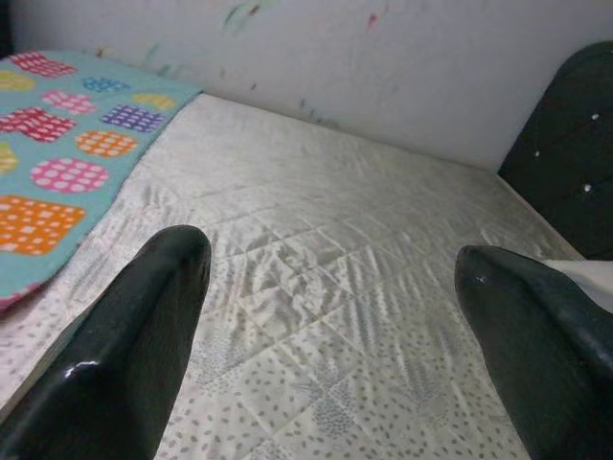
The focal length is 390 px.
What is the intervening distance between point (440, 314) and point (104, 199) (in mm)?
659

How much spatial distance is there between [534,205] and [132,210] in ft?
4.196

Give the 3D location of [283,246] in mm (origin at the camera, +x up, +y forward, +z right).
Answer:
(-34, 757, -53)

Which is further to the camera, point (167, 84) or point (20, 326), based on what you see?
point (167, 84)

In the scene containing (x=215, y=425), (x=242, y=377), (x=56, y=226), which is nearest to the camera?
(x=215, y=425)

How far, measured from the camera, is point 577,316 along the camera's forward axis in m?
0.065

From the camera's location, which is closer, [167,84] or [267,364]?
[267,364]

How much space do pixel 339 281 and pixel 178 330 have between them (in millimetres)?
649

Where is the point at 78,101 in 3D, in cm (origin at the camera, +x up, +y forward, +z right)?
(33.5, 101.2, -60.6)

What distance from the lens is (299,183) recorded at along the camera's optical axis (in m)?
1.004

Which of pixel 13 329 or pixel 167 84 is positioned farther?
pixel 167 84

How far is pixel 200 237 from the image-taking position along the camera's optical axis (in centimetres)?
9.5

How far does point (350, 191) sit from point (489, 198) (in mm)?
575

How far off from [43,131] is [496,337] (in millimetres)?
1017

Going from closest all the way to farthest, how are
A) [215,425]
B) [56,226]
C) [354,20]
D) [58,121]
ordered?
[215,425] < [56,226] < [58,121] < [354,20]

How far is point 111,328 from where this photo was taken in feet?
0.198

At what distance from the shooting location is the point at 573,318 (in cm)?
6.5

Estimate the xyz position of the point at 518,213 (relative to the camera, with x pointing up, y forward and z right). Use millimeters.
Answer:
(54, 1293, 694)

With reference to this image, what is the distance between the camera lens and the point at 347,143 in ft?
4.499

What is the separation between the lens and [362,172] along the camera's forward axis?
3.912ft

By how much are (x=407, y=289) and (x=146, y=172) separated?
1.967ft

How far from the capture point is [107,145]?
0.883m

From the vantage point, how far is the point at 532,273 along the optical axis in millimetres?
77
